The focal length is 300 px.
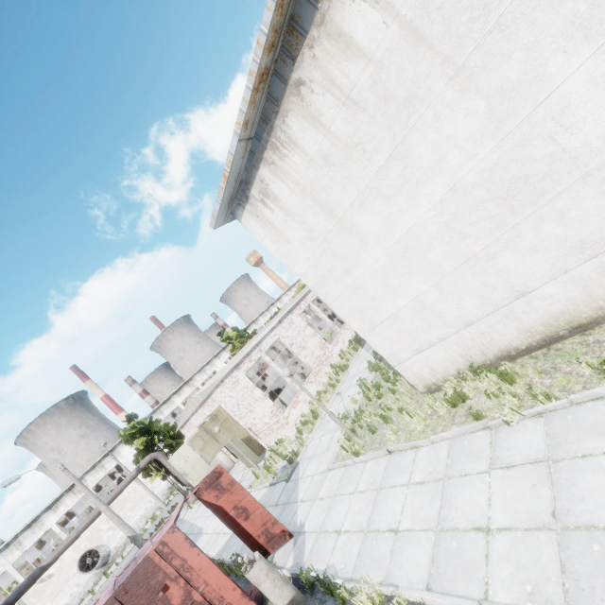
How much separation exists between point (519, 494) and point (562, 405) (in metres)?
1.71

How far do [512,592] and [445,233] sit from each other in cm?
579

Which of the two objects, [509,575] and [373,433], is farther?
[373,433]

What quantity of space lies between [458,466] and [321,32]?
29.0 feet

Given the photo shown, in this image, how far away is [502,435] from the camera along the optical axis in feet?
19.0

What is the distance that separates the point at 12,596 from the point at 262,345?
2078cm

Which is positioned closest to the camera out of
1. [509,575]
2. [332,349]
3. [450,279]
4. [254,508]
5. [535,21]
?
[509,575]

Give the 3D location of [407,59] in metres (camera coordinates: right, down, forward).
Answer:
(1.85, -4.27, 5.30)

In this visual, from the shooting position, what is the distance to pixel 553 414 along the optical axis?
5285 mm

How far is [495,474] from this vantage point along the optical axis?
5246 mm

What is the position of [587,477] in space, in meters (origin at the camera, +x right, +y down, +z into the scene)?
(3.93, 2.42, 4.18)

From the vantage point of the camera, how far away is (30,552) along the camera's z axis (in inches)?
1623

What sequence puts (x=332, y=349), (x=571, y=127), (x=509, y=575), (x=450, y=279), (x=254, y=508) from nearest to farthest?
(x=509, y=575)
(x=571, y=127)
(x=450, y=279)
(x=254, y=508)
(x=332, y=349)

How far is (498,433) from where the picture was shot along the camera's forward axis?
5.89 m

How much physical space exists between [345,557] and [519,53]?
9947mm

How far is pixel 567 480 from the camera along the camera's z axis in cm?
434

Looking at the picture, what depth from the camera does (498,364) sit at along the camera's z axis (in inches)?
289

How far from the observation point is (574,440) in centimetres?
469

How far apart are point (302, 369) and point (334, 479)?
20768 millimetres

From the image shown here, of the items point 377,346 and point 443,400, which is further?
point 377,346

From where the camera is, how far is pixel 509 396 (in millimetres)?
6133

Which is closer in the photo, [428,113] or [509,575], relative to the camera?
[509,575]

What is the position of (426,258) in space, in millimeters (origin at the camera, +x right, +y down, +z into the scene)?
(2832, -1001, 6891)
